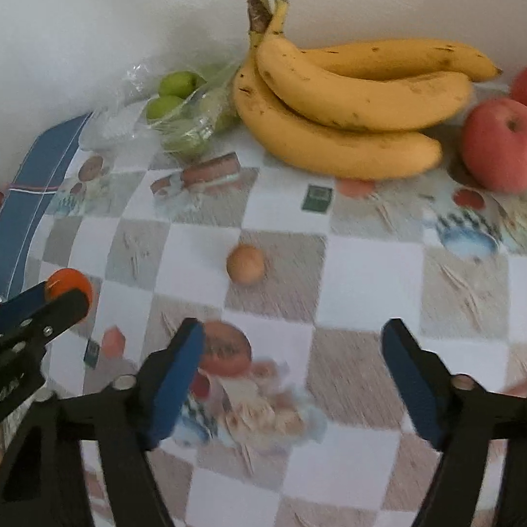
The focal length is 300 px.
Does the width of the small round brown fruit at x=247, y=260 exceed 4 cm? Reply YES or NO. NO
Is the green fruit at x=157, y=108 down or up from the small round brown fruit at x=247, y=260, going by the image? up
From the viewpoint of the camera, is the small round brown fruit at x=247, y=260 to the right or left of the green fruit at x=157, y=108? right
